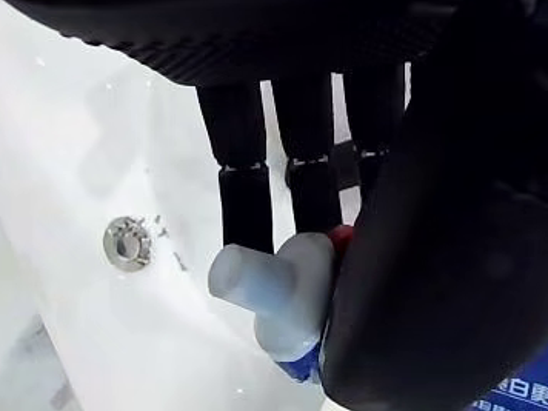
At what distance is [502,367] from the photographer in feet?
0.200

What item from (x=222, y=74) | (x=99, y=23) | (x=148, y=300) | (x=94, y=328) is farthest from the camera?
(x=148, y=300)

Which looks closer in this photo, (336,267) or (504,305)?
(504,305)

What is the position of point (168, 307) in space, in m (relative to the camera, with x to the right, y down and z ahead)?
(-0.103, 0.103, 0.490)

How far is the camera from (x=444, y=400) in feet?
0.233

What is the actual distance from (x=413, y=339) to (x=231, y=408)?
17.03 inches

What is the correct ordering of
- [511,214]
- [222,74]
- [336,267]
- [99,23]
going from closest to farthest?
1. [511,214]
2. [99,23]
3. [222,74]
4. [336,267]

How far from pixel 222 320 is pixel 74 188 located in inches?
8.02

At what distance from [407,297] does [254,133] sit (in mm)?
87

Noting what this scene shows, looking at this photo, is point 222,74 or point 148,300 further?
point 148,300

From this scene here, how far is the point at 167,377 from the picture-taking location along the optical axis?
1.483 feet

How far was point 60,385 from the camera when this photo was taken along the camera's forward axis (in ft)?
0.866

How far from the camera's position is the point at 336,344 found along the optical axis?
0.266 ft

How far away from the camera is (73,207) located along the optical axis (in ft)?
1.413

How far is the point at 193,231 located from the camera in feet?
1.711

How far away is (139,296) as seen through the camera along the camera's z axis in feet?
1.534

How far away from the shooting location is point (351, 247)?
0.071 metres

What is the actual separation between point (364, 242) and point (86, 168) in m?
0.421

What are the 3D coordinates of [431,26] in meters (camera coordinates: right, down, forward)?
(0.022, -0.025, 0.063)

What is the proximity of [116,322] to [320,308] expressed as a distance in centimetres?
37.0

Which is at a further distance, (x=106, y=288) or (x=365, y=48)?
(x=106, y=288)

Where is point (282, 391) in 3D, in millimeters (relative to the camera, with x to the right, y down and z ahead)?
(10, 192, 479)
